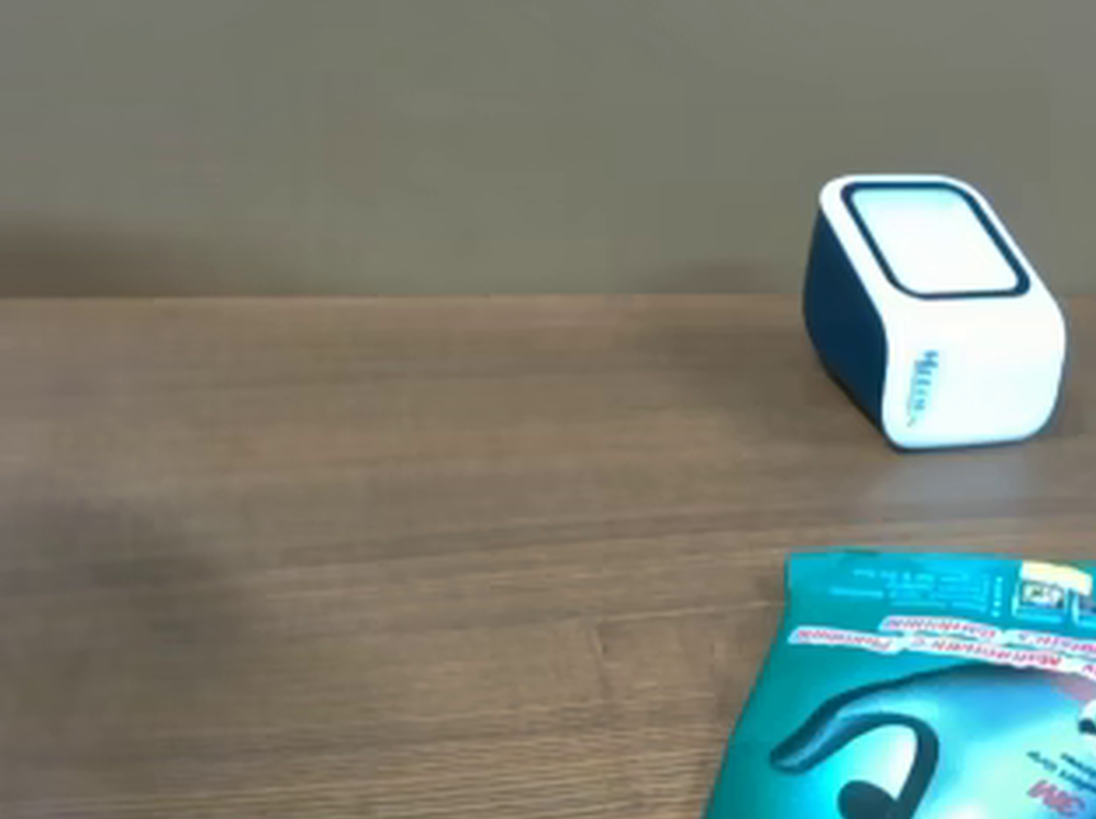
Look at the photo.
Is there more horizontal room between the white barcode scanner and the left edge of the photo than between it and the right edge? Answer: yes
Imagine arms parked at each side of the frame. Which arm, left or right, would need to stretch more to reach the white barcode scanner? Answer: left
